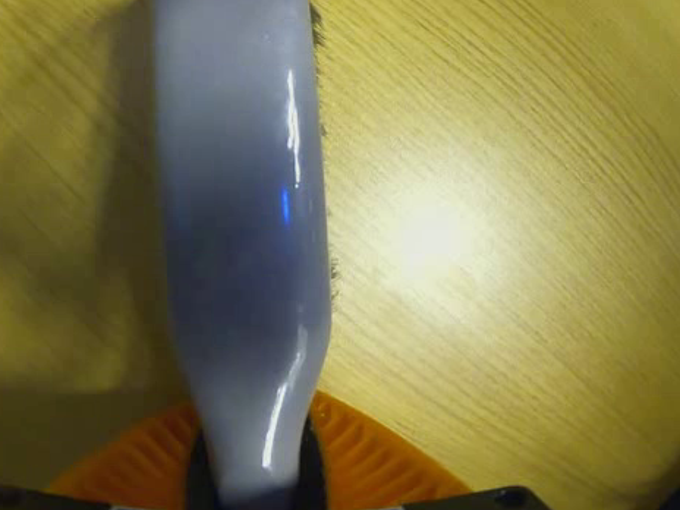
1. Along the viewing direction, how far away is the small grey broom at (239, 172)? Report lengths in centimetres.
8.6 centimetres
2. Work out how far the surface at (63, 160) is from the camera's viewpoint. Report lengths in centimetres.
12.6 centimetres
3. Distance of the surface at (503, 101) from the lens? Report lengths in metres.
0.154 metres
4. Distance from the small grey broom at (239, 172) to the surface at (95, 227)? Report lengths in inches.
2.9 inches
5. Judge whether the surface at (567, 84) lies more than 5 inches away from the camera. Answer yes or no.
yes
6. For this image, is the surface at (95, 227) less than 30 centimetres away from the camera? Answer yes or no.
yes
